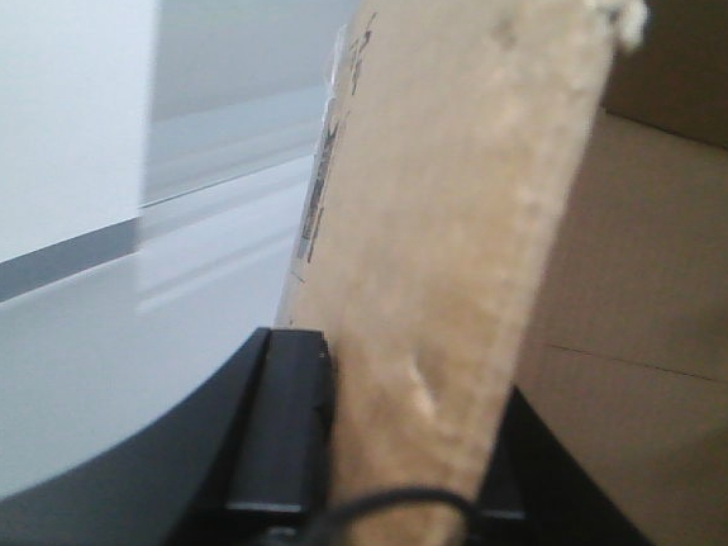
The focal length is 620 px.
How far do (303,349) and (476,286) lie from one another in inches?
1.64

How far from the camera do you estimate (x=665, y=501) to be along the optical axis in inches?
13.79

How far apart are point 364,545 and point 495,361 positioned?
1.07 inches

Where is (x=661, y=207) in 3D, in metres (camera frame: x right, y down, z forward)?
(0.160, -0.036, 0.337)

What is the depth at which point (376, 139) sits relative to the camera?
12.5cm

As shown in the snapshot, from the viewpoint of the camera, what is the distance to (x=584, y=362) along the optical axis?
1.144 ft

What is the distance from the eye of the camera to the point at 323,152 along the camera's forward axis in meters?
0.26

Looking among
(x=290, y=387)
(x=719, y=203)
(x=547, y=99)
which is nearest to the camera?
(x=547, y=99)

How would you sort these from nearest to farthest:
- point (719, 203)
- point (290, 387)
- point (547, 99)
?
point (547, 99), point (290, 387), point (719, 203)

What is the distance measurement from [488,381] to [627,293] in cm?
30.2

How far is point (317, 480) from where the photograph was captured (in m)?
0.08

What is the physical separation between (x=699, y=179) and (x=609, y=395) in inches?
5.01

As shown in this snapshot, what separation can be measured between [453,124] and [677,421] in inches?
12.82

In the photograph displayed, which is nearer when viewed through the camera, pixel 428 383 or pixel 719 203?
pixel 428 383

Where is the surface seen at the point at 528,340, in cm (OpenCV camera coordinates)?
(9.4, 3.8, 35.7)

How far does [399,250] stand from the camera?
0.09 m

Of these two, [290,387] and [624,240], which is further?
[624,240]

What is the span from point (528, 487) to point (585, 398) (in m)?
0.30

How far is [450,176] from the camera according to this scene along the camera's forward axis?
80 millimetres

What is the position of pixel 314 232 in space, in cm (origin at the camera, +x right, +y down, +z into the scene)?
(-1.5, -1.2, 18.4)

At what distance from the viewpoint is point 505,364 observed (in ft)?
0.22

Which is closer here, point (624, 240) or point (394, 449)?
point (394, 449)

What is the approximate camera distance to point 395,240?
0.310 feet
